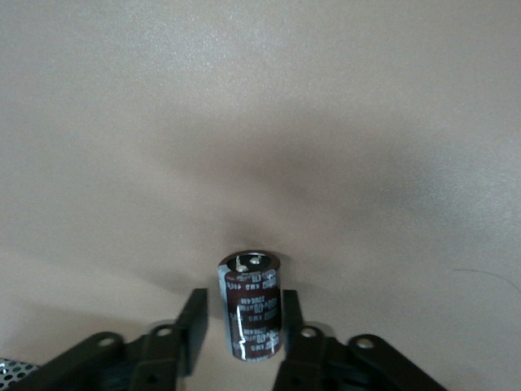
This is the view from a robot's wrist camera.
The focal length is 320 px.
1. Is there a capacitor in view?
yes
